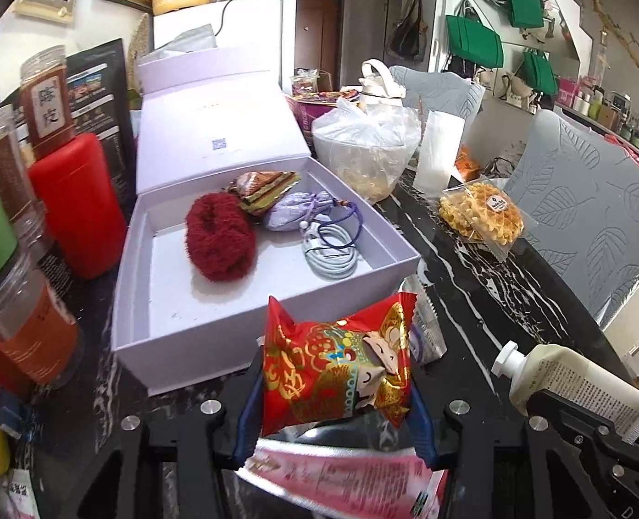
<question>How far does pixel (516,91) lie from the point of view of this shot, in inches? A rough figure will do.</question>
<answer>62 in</answer>
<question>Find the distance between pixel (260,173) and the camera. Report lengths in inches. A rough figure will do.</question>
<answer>11 in</answer>
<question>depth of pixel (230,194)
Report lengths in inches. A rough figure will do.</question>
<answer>11 in</answer>
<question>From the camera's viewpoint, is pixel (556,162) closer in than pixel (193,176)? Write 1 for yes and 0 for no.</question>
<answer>0</answer>
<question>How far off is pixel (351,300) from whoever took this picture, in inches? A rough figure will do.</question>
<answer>8 in</answer>
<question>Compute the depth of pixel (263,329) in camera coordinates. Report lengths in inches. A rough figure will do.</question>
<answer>7 in</answer>
